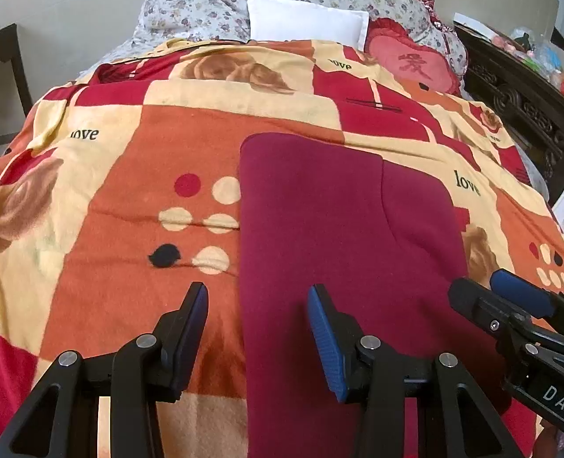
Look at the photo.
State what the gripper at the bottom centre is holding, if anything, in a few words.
nothing, its jaws are open
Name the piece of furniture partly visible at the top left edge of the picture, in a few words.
part of a black chair or stand
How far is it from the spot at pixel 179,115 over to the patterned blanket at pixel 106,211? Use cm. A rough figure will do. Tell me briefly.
Estimated: 15cm.
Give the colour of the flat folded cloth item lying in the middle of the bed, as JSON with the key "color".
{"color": "dark red"}
